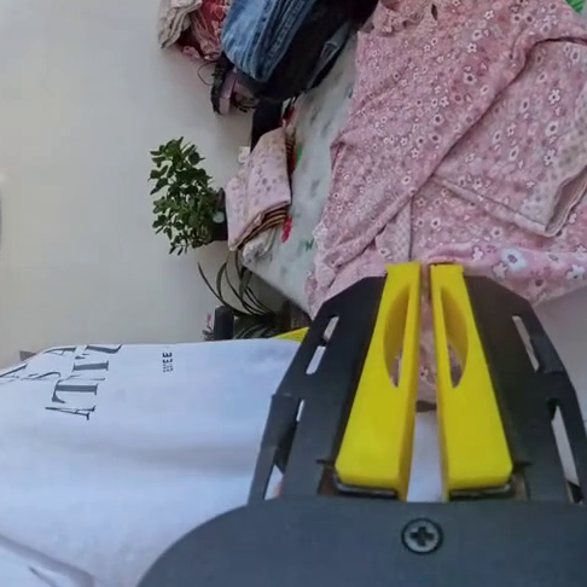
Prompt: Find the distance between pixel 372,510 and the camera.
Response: 50 mm.

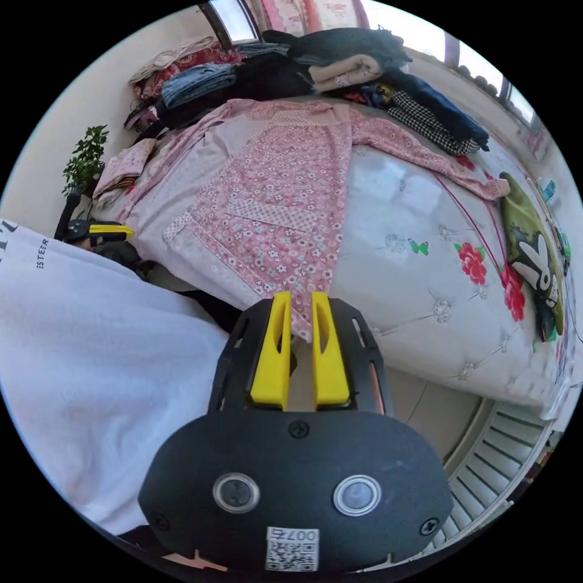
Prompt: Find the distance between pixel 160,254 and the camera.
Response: 272 mm.

